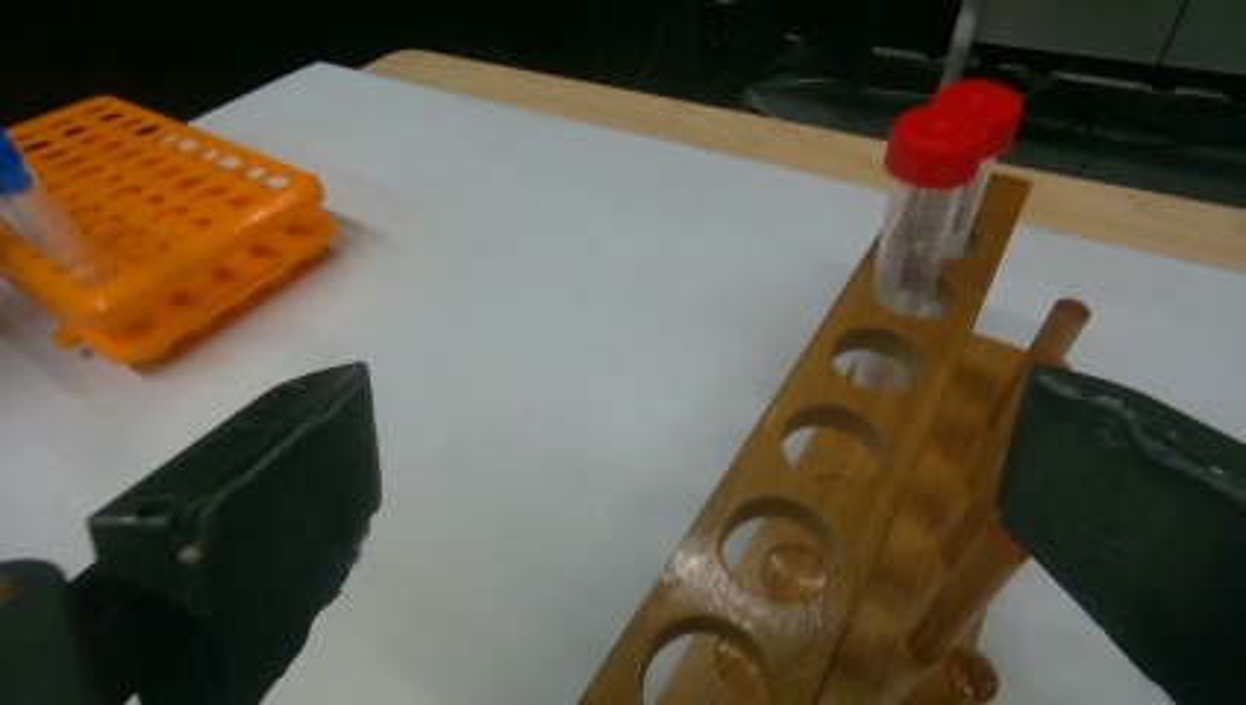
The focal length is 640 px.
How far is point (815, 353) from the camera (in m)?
0.163
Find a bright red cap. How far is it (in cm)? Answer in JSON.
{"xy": [982, 98], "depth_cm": 15.7}
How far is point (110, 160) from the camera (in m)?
0.363
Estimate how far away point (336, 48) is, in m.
1.156
